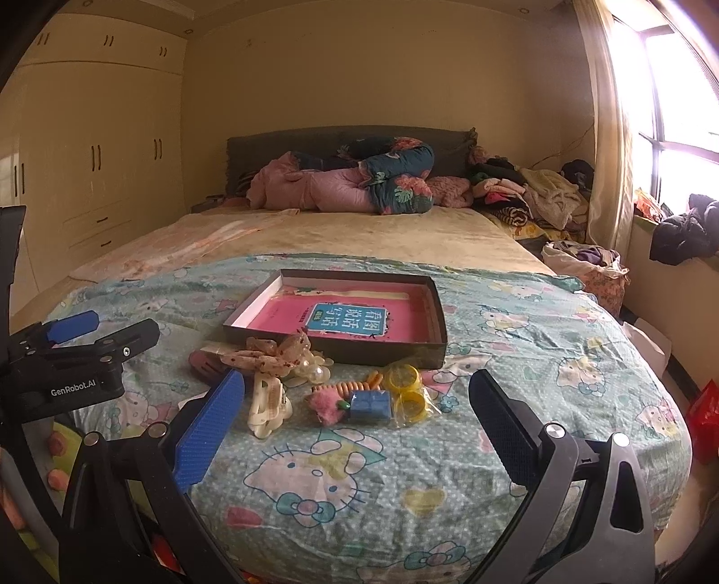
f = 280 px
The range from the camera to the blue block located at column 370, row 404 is 26.5 cm.
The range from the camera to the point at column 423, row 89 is 187.8 cm.
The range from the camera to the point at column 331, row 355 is 34.1 cm.
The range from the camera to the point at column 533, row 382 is 28.8 cm.
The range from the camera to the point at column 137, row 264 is 73.4 cm.
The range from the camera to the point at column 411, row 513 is 17.5 cm.
